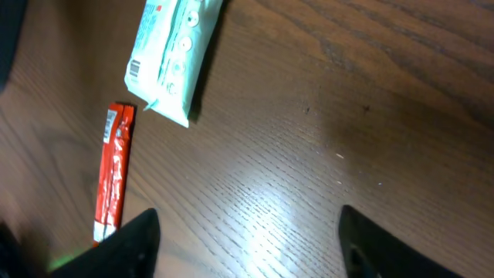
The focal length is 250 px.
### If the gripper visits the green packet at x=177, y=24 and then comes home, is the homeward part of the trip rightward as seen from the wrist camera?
Yes.

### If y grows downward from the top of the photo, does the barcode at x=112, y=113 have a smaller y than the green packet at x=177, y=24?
No.

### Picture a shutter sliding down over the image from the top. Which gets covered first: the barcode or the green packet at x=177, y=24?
The green packet.

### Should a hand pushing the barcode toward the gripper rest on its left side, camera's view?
Yes.

